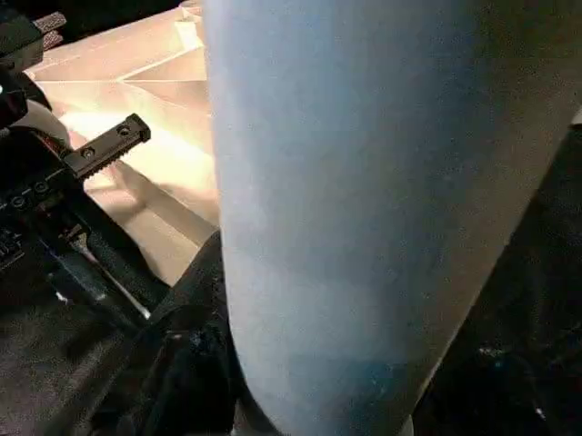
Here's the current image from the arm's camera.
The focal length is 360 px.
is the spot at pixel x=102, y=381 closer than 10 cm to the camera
No
